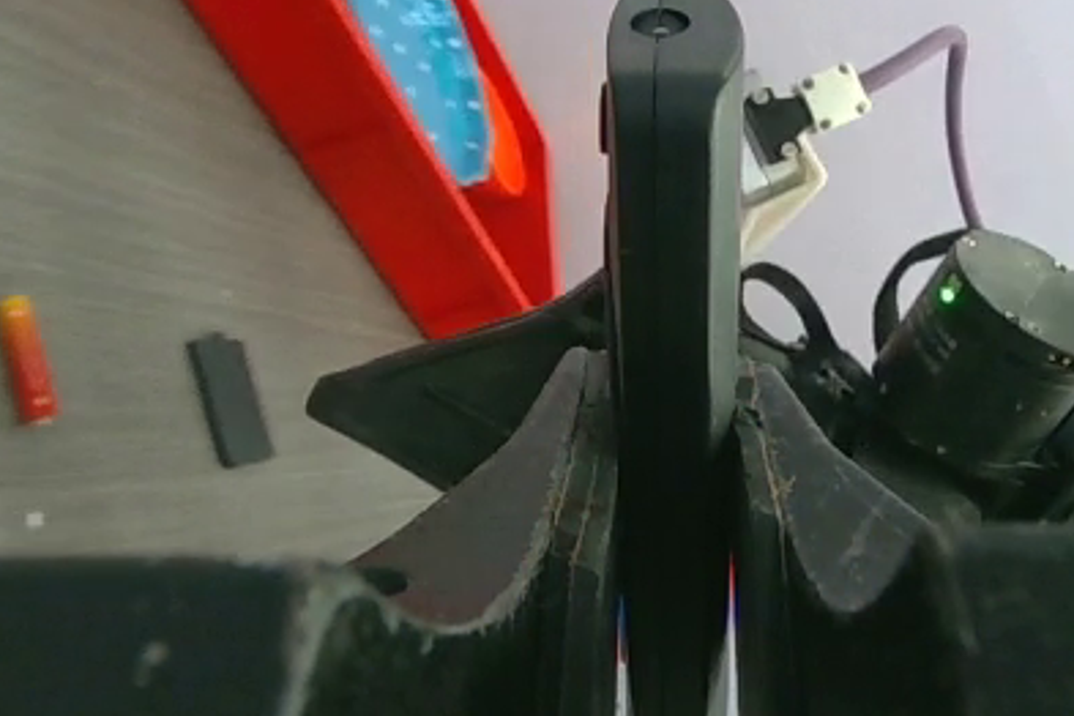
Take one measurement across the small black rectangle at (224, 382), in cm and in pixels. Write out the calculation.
True size ≈ 5.9 cm
Edge pixels: (211, 334), (248, 462)
Size in pixels = √((248 − 211)² + (462 − 334)²) = 133 px
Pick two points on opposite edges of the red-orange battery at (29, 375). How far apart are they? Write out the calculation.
True size ≈ 4.2 cm
Edge pixels: (10, 299), (41, 421)
Size in pixels = √((41 − 10)² + (421 − 299)²) = 126 px
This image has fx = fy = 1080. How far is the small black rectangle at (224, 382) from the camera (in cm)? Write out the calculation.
Distance from the camera = focal length × true size ÷ size in pixels = 1080 × 5.9 ÷ 133 = 47.9 cm
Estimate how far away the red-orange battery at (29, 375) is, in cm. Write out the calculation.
Distance from the camera = focal length × true size ÷ size in pixels = 1080 × 4.2 ÷ 126 = 36.0 cm
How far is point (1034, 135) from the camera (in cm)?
87.4
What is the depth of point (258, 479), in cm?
47.0
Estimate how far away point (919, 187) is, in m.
0.883
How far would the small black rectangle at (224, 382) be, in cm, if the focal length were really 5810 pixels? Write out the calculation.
Distance from the camera = focal length × true size ÷ size in pixels = 5810 × 5.9 ÷ 133 = 257.7 cm
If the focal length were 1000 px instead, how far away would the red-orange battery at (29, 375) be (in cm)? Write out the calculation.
Distance from the camera = focal length × true size ÷ size in pixels = 1000 × 4.2 ÷ 126 = 33.3 cm
